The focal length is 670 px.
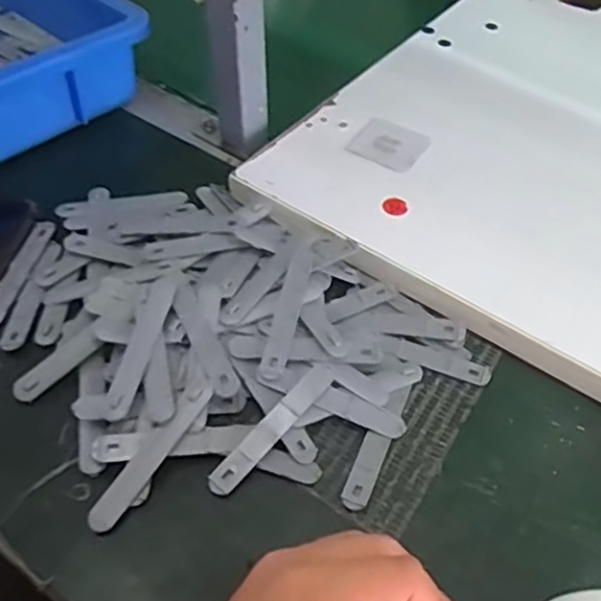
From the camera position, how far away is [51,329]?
44.9 cm

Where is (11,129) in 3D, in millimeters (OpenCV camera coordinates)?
(-221, -132, 534)

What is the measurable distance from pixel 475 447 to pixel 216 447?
0.154 meters

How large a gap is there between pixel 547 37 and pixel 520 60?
5.0cm

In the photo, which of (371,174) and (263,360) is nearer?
(263,360)

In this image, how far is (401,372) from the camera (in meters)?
0.423

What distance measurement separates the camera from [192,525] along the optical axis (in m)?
0.368

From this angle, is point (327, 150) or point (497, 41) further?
point (497, 41)

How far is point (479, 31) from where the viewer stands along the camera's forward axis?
66.0 centimetres

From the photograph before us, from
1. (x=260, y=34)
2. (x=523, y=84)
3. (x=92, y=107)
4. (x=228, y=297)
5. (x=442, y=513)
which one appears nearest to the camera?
(x=442, y=513)

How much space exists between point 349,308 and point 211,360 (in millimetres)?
102

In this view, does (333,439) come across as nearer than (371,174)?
Yes

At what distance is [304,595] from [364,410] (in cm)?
14.7

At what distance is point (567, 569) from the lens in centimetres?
35.4

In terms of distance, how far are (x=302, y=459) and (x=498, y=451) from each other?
4.68 inches

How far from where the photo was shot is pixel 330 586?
0.268 m

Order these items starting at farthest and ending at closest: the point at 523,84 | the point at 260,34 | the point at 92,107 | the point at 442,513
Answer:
the point at 523,84, the point at 92,107, the point at 260,34, the point at 442,513

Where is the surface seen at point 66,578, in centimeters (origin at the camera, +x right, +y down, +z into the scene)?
(-11.6, 13.9, 35.5)

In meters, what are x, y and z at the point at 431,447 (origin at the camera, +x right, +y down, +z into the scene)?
(0.079, 0.088, 0.401)

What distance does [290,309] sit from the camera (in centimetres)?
42.3

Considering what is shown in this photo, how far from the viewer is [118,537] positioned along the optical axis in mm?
365

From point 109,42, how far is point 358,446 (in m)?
0.382

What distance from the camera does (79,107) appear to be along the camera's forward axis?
1.860ft
